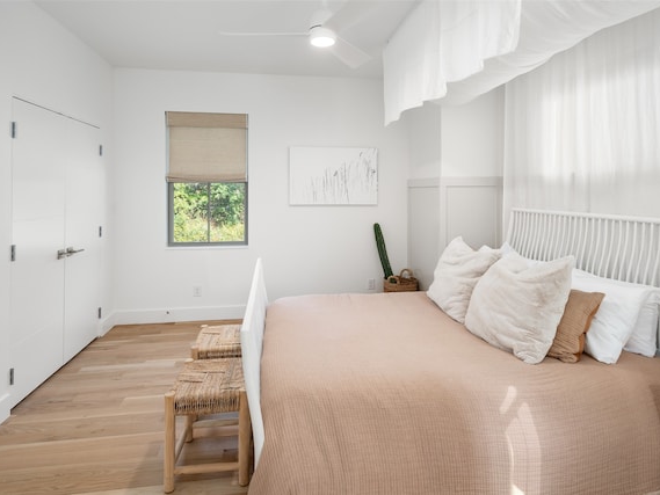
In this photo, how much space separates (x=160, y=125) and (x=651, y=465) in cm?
449

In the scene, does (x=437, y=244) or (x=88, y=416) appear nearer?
(x=88, y=416)

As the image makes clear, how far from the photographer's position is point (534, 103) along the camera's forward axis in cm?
305

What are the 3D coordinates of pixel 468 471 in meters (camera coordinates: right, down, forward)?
(0.48, 0.78, 1.48)

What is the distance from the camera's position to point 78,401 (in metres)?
2.67

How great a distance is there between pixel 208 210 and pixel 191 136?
785 mm

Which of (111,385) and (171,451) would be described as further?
(111,385)

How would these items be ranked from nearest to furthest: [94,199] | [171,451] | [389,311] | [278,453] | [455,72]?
1. [278,453]
2. [171,451]
3. [455,72]
4. [389,311]
5. [94,199]

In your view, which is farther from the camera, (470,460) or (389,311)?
(389,311)

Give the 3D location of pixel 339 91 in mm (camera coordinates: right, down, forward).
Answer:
(99, -1702, 4561)

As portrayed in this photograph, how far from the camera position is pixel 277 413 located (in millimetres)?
1505

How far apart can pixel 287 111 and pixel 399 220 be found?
1713 mm

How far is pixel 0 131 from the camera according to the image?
7.94 feet

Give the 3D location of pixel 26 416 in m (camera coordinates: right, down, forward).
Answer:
(-1.82, 1.01, 2.47)

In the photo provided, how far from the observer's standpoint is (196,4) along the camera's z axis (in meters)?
2.90

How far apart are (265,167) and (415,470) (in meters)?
3.57

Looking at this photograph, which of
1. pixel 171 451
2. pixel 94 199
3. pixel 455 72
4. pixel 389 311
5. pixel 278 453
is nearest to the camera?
pixel 278 453

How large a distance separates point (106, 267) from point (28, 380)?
1506 mm

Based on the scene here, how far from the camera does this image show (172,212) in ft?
14.5

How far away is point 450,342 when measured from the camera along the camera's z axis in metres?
2.08

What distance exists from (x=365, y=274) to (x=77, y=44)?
342 cm

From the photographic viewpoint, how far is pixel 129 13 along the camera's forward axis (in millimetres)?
3038

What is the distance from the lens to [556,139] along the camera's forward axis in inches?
112
